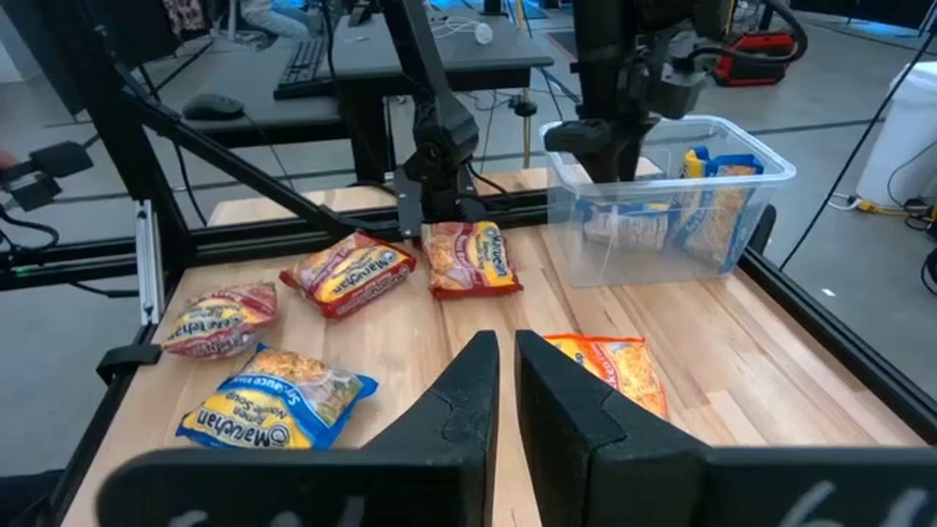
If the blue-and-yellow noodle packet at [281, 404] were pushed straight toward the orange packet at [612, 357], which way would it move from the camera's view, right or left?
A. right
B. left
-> A
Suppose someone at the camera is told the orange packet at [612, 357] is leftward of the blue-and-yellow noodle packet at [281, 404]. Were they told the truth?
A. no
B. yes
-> A
